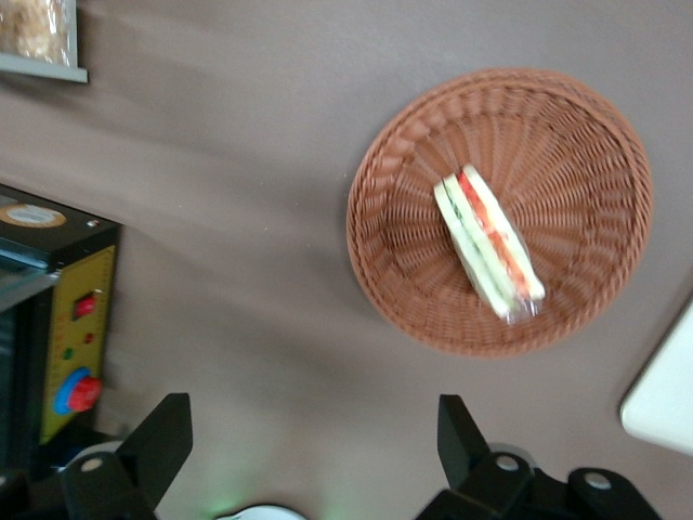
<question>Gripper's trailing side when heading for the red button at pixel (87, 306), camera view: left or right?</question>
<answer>right</answer>
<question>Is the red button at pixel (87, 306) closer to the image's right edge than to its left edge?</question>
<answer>no</answer>
